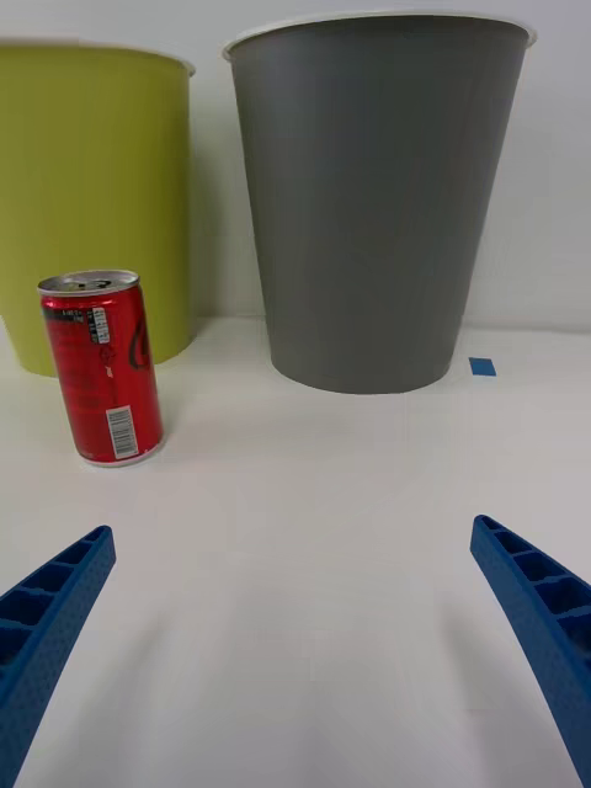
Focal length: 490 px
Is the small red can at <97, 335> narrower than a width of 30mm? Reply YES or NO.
NO.
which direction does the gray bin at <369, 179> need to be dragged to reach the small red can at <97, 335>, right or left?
Left.
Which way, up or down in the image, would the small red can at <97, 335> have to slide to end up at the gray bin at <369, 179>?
Up.
